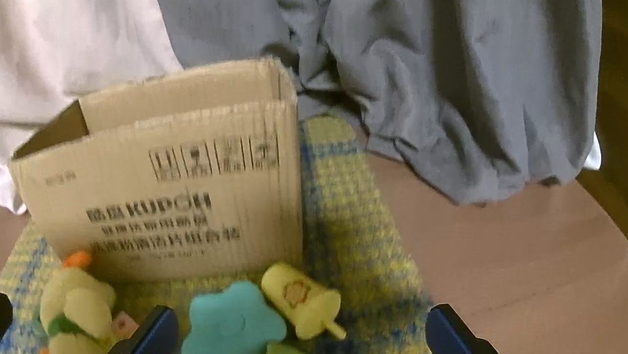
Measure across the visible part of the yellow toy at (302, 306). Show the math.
Actual span: about 7.1 cm
Edges: (261, 284), (342, 327)
Apparent span = sqrt((342 - 261)^2 + (327 - 284)^2) = 92 px
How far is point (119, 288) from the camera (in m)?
0.250
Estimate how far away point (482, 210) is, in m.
0.322
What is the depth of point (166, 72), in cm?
40.8
